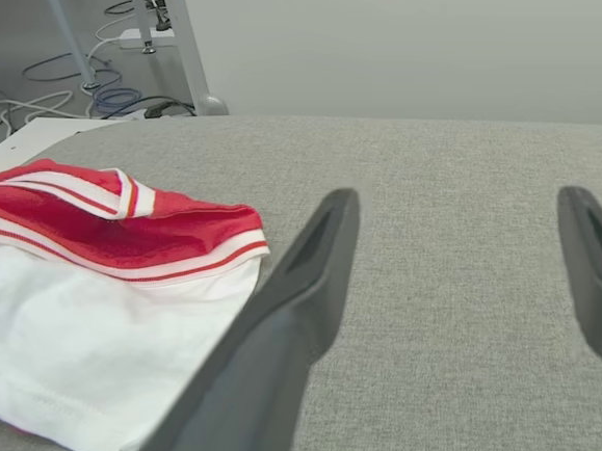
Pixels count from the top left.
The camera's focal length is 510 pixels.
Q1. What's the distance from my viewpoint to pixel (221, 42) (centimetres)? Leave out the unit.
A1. 72.2

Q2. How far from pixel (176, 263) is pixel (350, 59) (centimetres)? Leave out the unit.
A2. 45.3

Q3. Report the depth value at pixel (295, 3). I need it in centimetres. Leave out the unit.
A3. 64.6

